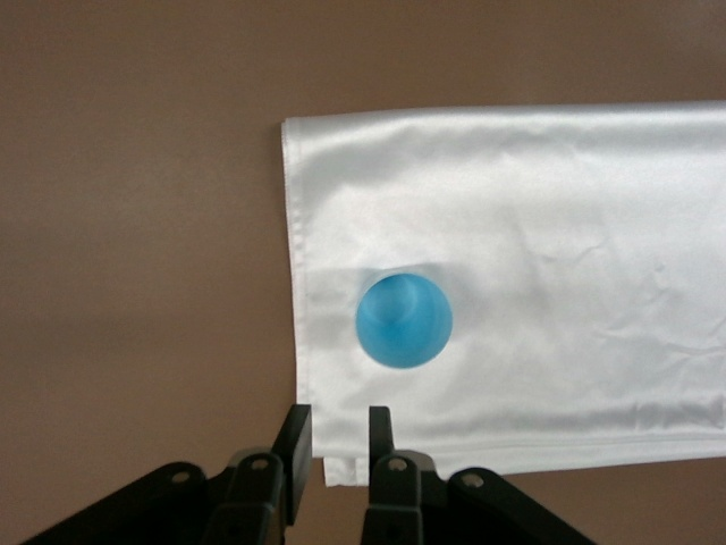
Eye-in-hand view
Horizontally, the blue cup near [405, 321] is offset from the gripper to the right.
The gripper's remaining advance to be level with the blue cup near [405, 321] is 249 mm.
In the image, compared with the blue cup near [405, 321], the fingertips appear lower.
